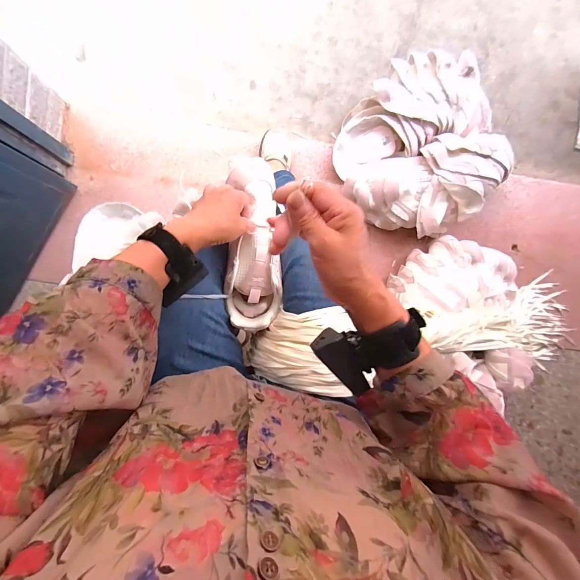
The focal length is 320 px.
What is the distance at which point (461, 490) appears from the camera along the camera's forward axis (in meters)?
0.25

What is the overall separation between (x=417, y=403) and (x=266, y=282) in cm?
26.7

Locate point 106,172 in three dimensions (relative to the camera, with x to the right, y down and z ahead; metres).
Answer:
(-0.506, -0.322, 0.869)

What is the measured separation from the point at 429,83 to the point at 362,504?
94.9 centimetres

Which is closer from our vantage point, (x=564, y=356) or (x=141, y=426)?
(x=141, y=426)

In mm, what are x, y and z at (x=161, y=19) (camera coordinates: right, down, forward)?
(-394, -829, 965)

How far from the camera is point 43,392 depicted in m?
0.20

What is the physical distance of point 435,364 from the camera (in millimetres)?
272

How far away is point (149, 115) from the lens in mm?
892

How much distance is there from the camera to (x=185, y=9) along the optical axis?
972 mm

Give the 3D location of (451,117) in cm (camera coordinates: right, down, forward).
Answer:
(42.4, -45.5, 83.0)

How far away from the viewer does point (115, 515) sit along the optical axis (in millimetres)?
166

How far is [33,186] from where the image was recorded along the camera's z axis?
738mm

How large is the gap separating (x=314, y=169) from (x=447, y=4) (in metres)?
0.70

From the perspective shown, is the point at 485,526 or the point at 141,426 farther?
the point at 141,426

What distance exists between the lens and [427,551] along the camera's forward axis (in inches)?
7.94

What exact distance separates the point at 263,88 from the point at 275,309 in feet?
2.49

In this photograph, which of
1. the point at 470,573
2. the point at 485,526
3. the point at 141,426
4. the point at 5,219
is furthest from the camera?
the point at 5,219

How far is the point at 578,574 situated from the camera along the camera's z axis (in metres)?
0.20

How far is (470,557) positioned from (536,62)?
4.526 feet

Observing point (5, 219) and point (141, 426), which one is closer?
point (141, 426)

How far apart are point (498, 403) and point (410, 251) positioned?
0.45 metres

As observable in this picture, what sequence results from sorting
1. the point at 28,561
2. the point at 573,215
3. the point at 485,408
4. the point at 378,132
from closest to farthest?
the point at 28,561 → the point at 485,408 → the point at 378,132 → the point at 573,215
